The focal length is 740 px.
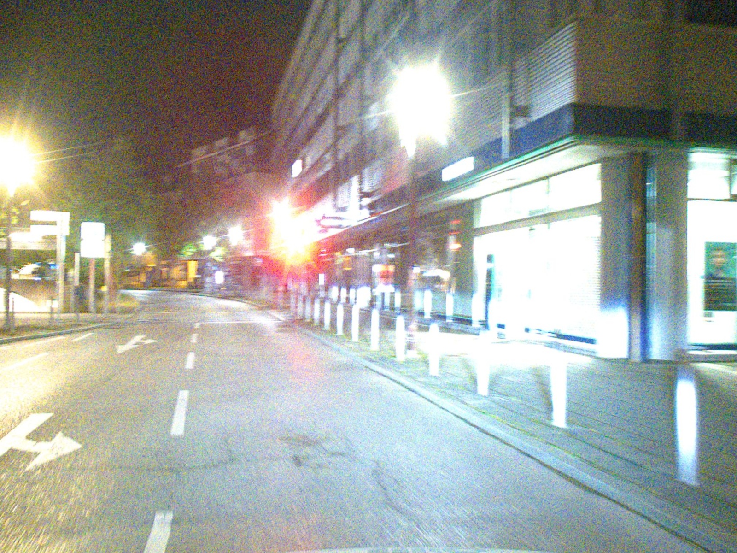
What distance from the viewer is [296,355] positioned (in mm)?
14887

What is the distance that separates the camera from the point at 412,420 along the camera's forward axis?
8049 mm

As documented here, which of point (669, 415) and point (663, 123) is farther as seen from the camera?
point (663, 123)

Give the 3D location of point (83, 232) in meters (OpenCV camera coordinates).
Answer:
(-14.66, -2.13, 38.73)

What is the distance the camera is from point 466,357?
44.0 feet

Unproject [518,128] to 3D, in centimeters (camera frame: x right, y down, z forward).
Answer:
(277, -260, 1361)

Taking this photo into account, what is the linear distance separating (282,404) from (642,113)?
281 inches

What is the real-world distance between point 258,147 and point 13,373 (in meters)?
64.0

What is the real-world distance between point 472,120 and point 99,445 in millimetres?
11564

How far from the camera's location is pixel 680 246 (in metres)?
12.8

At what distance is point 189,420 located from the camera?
27.0ft

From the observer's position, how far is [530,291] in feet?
56.0

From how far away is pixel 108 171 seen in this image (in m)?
38.3

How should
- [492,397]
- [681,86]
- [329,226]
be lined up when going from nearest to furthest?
[492,397]
[681,86]
[329,226]

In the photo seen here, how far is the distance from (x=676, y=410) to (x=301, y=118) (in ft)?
135

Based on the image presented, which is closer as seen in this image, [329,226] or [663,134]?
[663,134]

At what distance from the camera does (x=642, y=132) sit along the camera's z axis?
38.1ft

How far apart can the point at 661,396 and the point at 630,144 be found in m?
4.47

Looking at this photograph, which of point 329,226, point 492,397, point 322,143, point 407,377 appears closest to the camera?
point 492,397

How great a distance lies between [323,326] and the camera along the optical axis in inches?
882

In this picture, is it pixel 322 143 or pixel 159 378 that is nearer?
pixel 159 378

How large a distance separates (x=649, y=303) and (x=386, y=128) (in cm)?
1518

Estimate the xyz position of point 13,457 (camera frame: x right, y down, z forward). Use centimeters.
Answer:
(-308, 150, 655)
